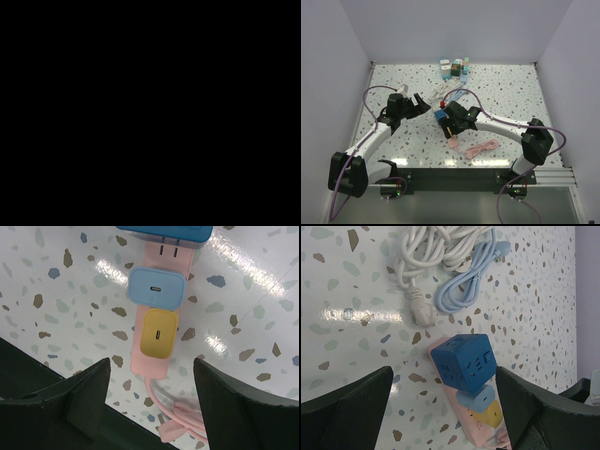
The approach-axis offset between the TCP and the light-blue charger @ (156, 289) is 34 millimeters.
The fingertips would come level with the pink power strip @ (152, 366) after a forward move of 32 millimeters.
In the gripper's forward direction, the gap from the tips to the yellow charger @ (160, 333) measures 18 millimeters.
